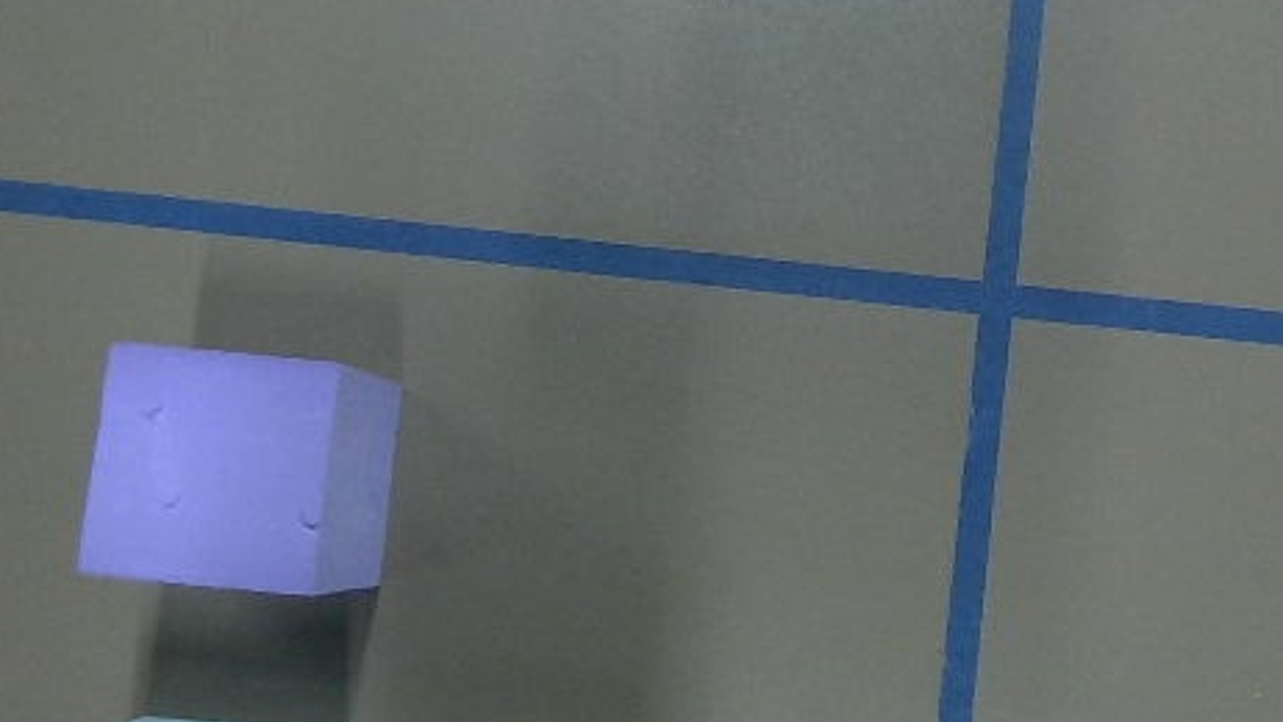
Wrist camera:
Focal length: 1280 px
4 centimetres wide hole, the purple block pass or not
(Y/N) N
